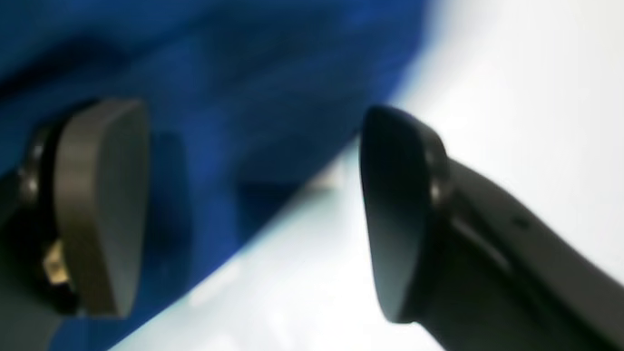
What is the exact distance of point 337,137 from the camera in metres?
0.160

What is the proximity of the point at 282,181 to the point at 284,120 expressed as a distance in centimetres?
2.0

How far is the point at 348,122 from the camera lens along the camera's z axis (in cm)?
15.9

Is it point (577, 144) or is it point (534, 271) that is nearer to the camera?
point (534, 271)

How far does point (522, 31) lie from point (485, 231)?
0.110 m

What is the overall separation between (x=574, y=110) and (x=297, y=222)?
95 millimetres

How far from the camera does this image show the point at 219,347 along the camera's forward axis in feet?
0.539

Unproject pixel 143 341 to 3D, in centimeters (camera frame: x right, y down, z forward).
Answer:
(-5.7, 5.6, 16.0)

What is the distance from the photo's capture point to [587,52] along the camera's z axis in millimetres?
169

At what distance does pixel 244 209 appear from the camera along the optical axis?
0.519 feet

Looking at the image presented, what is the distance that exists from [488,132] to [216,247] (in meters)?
0.095

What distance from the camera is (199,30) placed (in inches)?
5.85

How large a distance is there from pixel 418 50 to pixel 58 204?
0.120 meters

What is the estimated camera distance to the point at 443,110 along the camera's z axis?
16.4 centimetres

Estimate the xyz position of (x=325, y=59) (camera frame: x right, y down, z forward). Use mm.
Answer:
(3, -36, 156)

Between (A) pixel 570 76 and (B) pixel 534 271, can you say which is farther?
(A) pixel 570 76

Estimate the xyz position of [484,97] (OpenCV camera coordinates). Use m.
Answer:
(0.053, -0.025, 0.166)

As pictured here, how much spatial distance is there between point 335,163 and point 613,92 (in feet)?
0.302

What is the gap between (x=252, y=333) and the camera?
0.543 ft

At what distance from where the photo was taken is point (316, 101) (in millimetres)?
157
